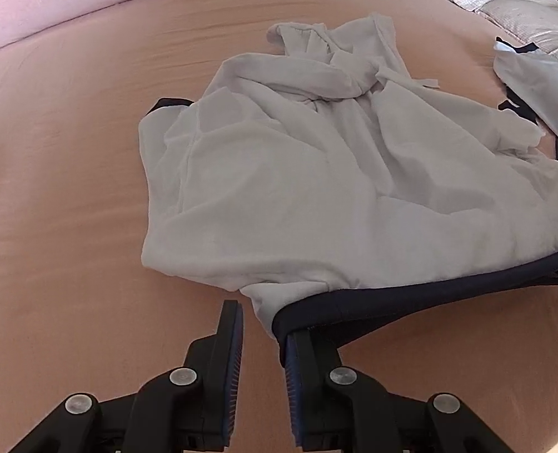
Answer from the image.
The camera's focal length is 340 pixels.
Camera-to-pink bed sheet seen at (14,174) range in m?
about 0.283 m
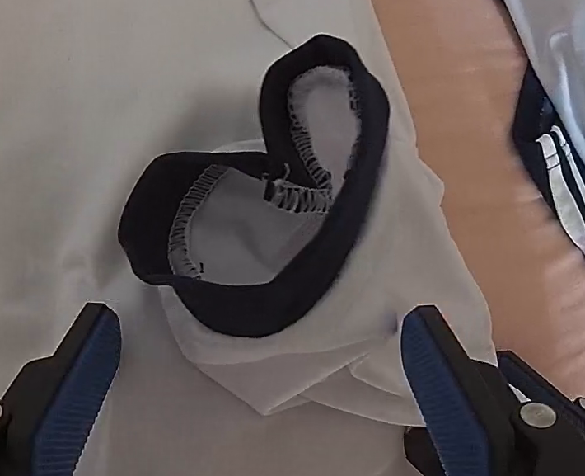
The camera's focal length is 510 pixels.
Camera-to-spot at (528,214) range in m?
about 0.217 m
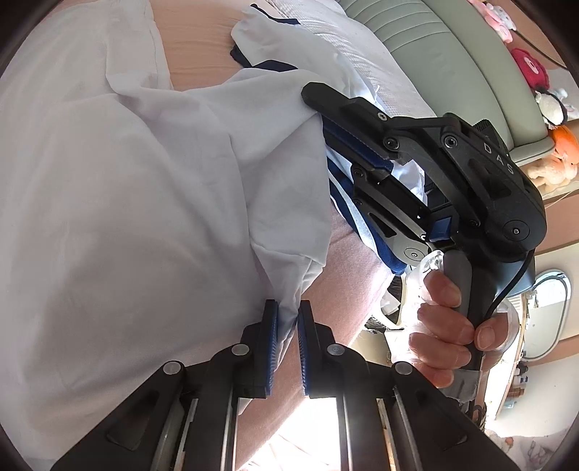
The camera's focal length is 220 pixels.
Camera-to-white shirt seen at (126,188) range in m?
about 0.084 m
